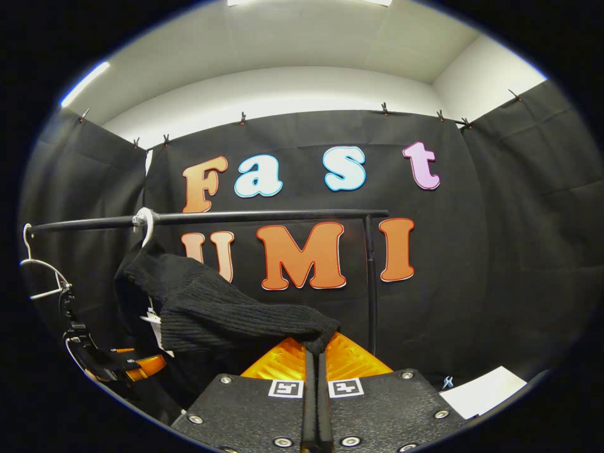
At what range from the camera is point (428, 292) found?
806 mm

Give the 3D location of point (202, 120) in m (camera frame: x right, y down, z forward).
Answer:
(-0.728, -0.874, 1.126)

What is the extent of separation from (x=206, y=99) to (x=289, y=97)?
0.725 m

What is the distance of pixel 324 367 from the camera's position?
0.082 meters

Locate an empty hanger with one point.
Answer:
[42,263]

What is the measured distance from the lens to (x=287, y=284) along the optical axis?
882 mm

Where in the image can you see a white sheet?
(484,389)

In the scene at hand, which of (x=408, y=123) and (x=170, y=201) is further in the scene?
(x=170, y=201)

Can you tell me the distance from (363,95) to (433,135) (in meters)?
0.548

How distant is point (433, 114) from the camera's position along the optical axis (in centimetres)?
94.1

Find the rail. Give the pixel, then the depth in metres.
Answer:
[258,217], 0.326 metres

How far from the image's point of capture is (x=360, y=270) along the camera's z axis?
0.852 meters

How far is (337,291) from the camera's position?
85.3 cm

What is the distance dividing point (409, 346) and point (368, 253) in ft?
2.883

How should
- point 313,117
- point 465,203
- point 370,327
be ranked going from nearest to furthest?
point 370,327 → point 465,203 → point 313,117

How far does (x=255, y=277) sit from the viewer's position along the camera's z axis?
905 mm

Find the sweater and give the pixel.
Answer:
(208, 309)

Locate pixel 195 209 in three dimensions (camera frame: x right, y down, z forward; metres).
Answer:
(-0.585, -0.107, 0.992)

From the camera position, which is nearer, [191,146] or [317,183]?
[317,183]

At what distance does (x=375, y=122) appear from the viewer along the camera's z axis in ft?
3.092

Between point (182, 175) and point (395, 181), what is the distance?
4.013ft
